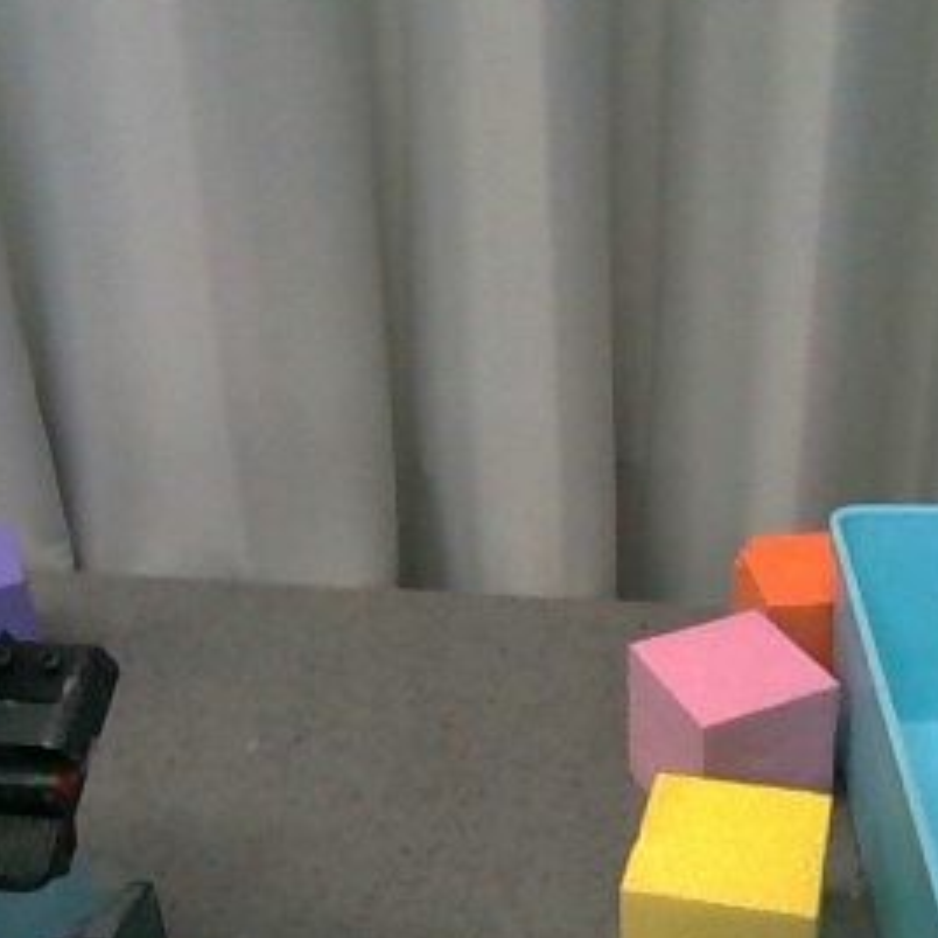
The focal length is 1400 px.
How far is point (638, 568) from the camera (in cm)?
74.2
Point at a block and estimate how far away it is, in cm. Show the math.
Location: (722, 869)
Edge pixels: (622, 904), (817, 925)
Span in the image = √((817 - 622)² + (925 - 904)²) = 196 px
True span ≈ 5.9 cm
Distance from the camera = focal length · true span / span in the image = 1400 · 5.9 / 196 = 42.1 cm
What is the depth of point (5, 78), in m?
0.617
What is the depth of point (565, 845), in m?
0.537
